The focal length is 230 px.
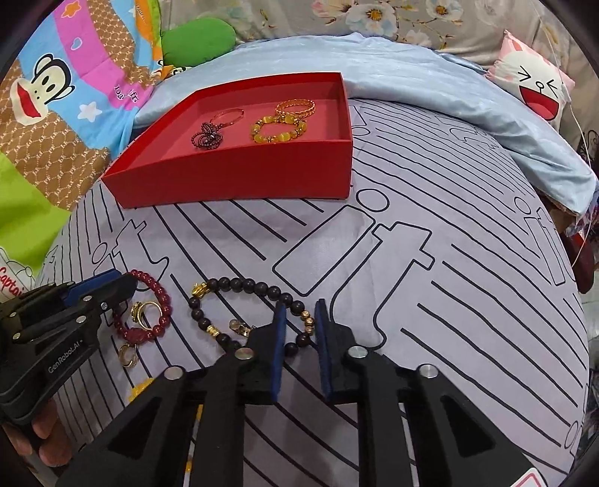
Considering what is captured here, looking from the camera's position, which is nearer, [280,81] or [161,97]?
[280,81]

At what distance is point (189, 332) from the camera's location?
0.123 metres

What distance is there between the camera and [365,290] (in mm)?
129

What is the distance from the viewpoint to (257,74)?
33.4 cm

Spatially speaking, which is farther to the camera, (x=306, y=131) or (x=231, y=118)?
(x=231, y=118)

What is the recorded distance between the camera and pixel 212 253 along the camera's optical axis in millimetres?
153

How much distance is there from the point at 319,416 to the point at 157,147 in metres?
0.326

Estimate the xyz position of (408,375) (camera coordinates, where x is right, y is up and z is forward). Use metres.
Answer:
(0.037, -0.042, 0.065)

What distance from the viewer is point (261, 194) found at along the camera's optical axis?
6.81 inches

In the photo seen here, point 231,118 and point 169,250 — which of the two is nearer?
point 169,250

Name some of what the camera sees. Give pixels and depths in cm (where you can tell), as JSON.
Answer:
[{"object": "open red box", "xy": [232, 184], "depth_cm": 16.4}, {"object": "dark bead bracelet", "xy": [246, 286]}, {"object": "red bead bracelet", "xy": [161, 299]}]

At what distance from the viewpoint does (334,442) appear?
0.278 feet

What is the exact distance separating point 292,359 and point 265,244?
0.250 feet

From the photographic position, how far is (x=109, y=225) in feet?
0.624

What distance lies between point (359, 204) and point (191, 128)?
289mm

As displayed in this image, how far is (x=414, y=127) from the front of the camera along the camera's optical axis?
23.5 cm

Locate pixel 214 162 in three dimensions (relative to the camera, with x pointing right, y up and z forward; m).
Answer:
(-0.061, 0.063, 0.146)

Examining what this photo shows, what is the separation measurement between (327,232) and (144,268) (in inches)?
5.63
